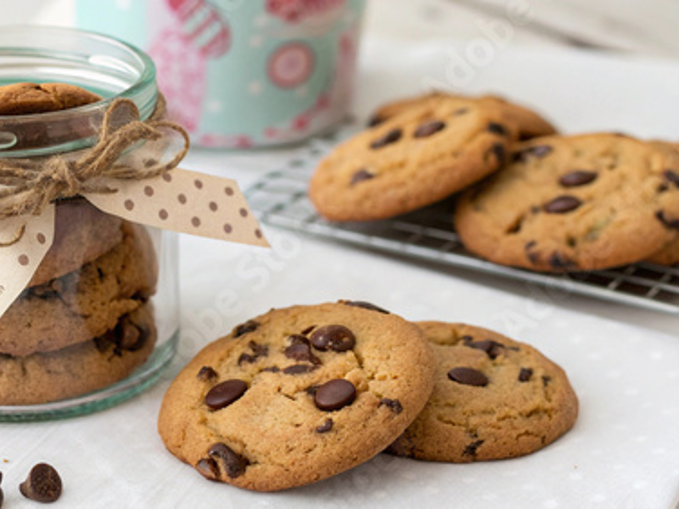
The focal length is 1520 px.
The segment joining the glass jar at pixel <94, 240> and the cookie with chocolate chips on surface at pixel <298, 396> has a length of 2.8 in.
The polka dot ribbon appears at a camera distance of 16.5 in.
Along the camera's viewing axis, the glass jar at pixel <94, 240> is 16.6 in out.
